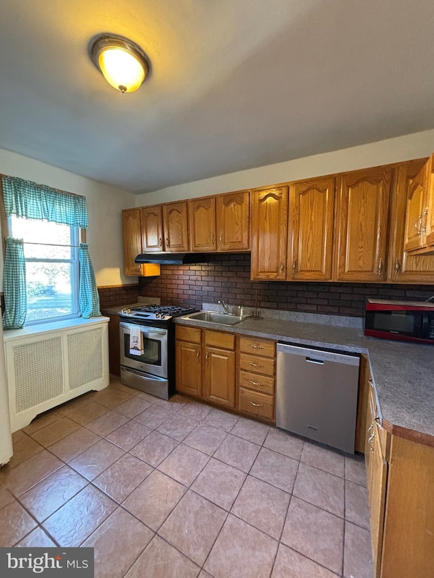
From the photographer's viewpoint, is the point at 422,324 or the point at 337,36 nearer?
the point at 337,36

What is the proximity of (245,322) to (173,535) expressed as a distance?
1639mm

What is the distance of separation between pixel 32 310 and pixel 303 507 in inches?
118

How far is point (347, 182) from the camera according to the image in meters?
1.97

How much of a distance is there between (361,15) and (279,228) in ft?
4.53

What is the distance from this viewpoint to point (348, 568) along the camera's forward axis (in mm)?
1163

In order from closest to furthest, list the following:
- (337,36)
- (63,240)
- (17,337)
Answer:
(337,36) → (17,337) → (63,240)

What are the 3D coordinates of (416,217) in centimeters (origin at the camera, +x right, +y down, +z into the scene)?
(135, -48, 160)

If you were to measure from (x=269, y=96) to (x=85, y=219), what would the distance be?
246 centimetres

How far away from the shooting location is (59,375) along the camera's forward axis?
2455 millimetres

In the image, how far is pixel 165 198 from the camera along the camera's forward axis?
11.1ft

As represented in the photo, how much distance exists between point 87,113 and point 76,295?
2042 mm

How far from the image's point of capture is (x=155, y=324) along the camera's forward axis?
2666 mm

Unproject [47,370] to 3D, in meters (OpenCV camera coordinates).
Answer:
(-1.69, 0.82, 2.36)

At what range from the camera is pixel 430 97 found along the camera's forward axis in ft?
4.98

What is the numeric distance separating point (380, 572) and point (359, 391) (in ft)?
3.15

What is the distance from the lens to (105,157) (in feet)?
7.94

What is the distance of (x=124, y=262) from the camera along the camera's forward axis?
352 cm

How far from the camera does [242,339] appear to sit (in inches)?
89.4

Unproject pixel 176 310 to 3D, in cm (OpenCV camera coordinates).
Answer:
(-52, 27, 304)

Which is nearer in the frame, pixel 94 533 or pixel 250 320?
pixel 94 533

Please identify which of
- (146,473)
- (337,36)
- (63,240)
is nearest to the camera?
(337,36)

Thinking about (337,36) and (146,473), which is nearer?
(337,36)
